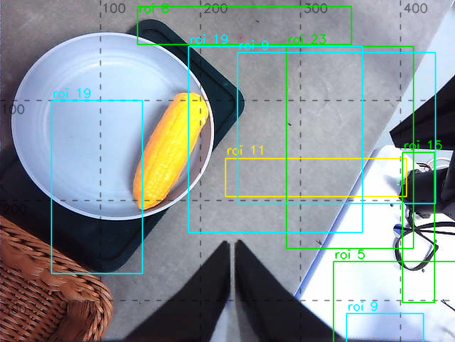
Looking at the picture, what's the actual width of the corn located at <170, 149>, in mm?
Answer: About 47 millimeters
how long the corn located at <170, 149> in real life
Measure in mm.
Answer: About 140 millimeters
